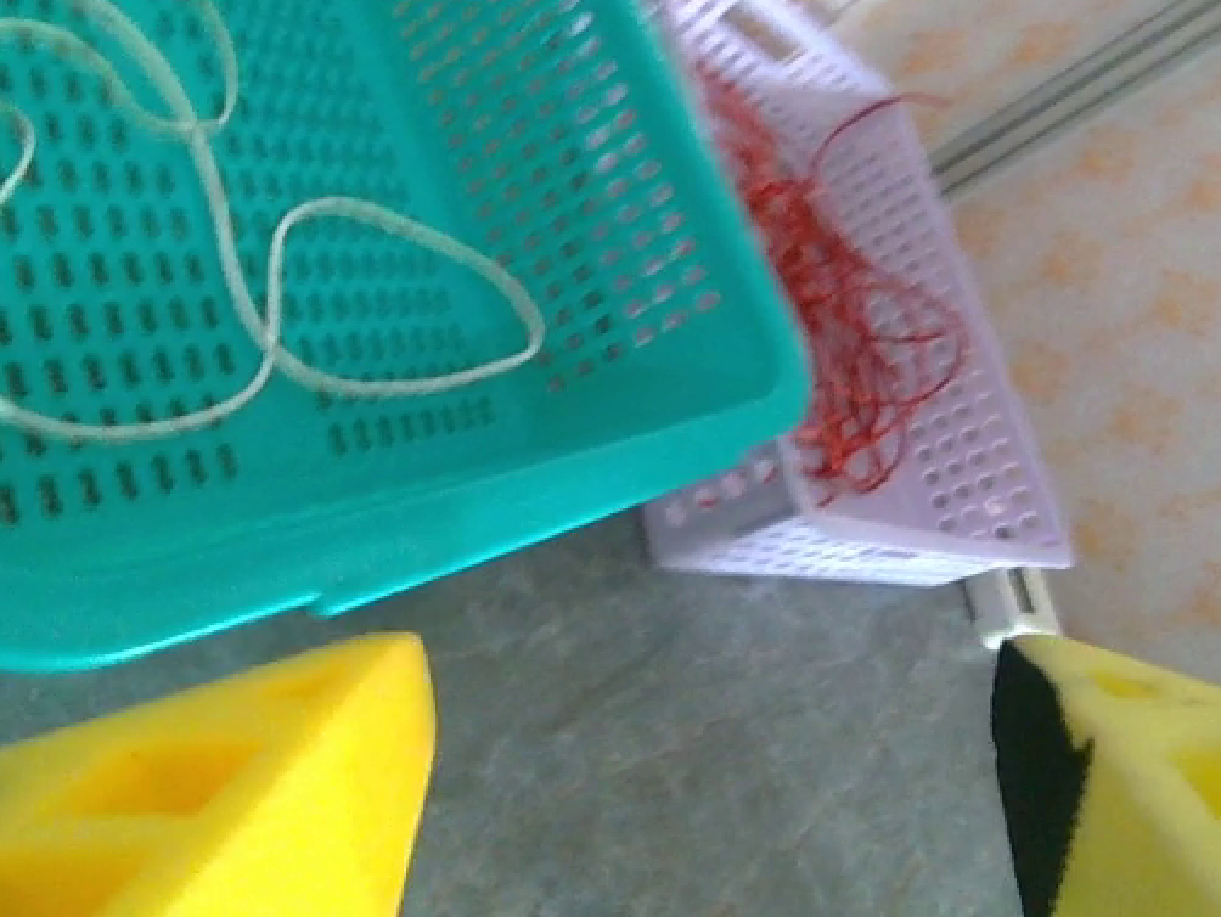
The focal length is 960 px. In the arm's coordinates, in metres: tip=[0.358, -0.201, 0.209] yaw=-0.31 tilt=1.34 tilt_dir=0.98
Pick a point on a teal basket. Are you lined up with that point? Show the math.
Teal basket: at (424, 504)
Spot straight below the gripper: below the picture
Offset right in the picture ~ 0.011 m
Offset up in the picture ~ 0.064 m
Picture right, in the arm's axes = (cos(yaw), sin(yaw)) = (cos(-0.31), sin(-0.31)) = (0.952, -0.305)
Picture up, in the arm's axes = (-sin(yaw), cos(yaw)) = (0.305, 0.952)
Move = offset right * picture right + offset up * picture up = 0.011 * (0.952, -0.305) + 0.064 * (0.305, 0.952) = (0.030, 0.058) m
Goal = tip + move = (0.358, -0.201) + (0.030, 0.058) = (0.388, -0.143) m
Length of the move = sqrt(0.030**2 + 0.058**2) = 0.065 m
Lined up (within 0.02 m)? 0.065 >= 0.02, so no
